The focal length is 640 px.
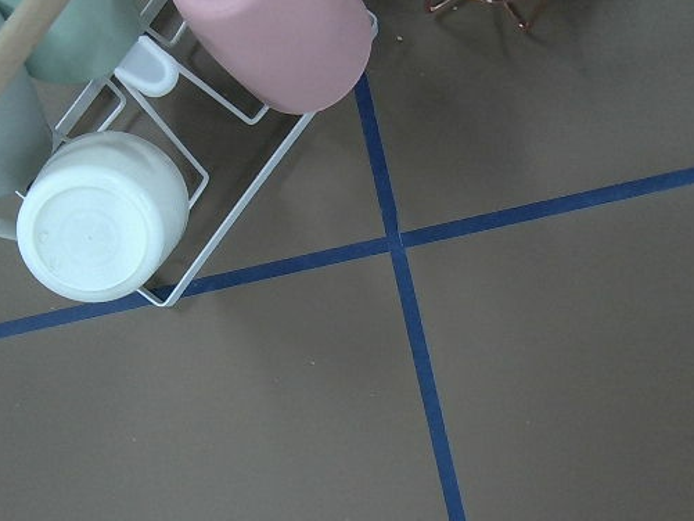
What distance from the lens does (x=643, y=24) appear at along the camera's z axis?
1.318ft

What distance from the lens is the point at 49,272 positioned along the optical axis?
255 millimetres

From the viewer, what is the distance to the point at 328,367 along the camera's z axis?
40.1cm

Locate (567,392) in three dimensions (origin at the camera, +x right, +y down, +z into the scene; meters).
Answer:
(0.132, 0.080, 0.390)

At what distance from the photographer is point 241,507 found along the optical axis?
15.72 inches

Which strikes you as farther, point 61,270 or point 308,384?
point 308,384

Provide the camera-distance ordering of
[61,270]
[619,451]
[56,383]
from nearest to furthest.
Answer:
[61,270], [619,451], [56,383]

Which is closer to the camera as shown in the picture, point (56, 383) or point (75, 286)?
point (75, 286)

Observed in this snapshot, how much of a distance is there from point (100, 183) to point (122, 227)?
1.9cm

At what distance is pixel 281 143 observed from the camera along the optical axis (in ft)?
1.32

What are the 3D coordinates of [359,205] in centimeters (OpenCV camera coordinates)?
(0.8, -3.4, 40.7)

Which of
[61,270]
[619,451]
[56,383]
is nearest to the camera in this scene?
[61,270]

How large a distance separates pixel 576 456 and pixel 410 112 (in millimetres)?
233

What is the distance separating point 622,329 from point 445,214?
0.413 ft

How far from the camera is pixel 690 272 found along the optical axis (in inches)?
15.35

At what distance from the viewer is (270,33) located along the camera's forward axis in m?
0.28

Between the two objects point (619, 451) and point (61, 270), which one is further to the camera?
point (619, 451)

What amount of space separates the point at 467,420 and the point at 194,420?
0.17m

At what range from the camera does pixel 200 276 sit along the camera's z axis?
41.1 cm

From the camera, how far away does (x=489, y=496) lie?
1.276 feet

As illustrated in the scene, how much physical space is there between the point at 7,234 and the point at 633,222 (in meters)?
0.35

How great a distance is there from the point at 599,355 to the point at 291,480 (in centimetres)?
20.3

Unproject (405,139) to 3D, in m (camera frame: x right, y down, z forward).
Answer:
(0.036, -0.076, 0.408)
